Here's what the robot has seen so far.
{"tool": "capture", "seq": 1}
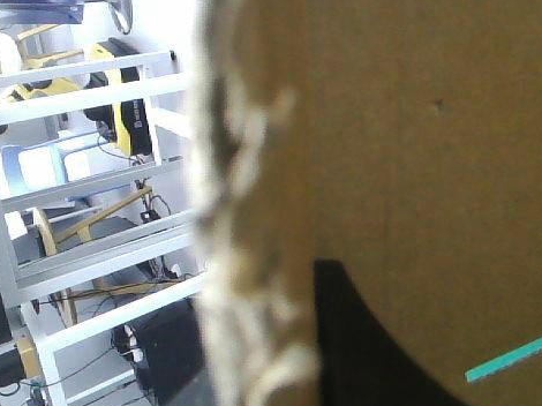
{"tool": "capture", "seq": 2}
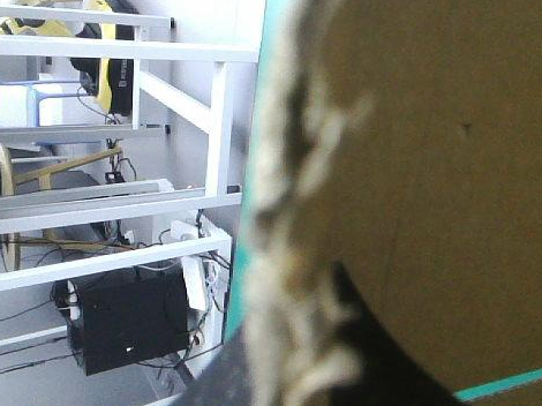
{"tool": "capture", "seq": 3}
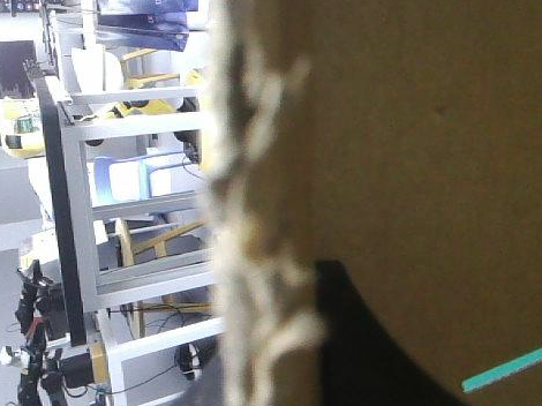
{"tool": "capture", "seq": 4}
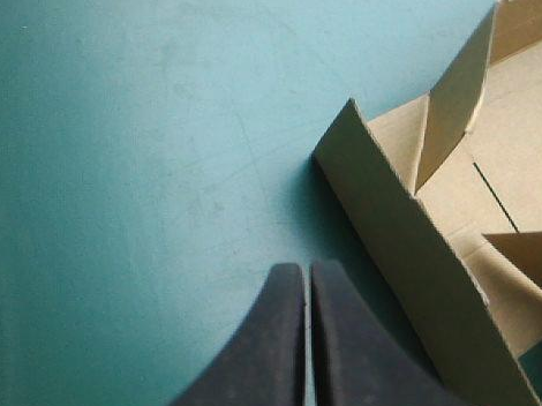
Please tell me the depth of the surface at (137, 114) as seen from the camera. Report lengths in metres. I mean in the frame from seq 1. That's 3.2 m.
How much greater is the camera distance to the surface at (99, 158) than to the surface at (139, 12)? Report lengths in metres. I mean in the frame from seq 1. By about 1.0 m.
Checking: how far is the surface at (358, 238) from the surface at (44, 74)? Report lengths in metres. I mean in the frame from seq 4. Somewhere around 0.2 m.
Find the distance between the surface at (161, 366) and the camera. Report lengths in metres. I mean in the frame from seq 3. Estimated at 2.6 m.
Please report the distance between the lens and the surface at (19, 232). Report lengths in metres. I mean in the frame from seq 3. Around 4.7 m.
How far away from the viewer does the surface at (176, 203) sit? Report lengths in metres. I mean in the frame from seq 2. 2.3 m.
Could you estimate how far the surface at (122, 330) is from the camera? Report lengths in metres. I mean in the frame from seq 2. The camera is 2.4 m from the surface at (122, 330).
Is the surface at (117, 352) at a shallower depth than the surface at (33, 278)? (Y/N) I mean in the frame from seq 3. Y
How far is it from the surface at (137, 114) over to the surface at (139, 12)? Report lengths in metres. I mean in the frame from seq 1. Just about 0.7 m.
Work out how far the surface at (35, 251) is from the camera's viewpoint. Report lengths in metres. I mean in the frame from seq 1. It's about 3.5 m away.
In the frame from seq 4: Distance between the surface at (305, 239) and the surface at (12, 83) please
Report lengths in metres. About 0.2 m apart.
